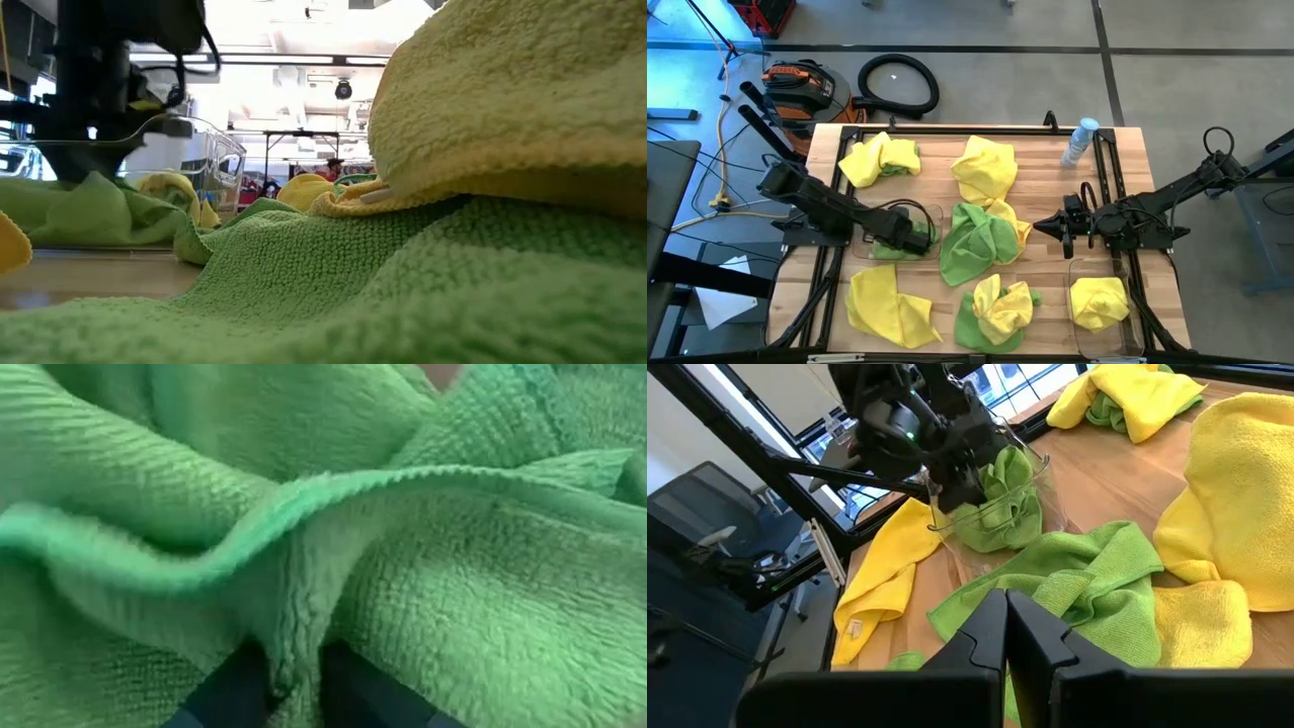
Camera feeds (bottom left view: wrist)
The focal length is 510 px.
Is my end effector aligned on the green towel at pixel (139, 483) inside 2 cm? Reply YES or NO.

NO.

